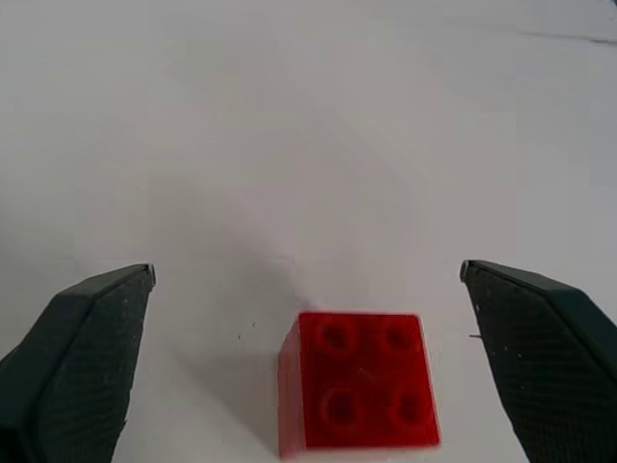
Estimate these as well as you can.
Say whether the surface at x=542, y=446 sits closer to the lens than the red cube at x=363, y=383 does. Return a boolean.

True

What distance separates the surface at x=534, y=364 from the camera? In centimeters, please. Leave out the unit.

7.8

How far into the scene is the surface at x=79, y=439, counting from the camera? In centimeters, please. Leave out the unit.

6.4

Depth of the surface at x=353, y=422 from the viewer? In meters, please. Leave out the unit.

0.100

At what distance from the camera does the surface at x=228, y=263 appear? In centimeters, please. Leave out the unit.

15.1

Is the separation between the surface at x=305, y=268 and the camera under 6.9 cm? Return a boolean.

False

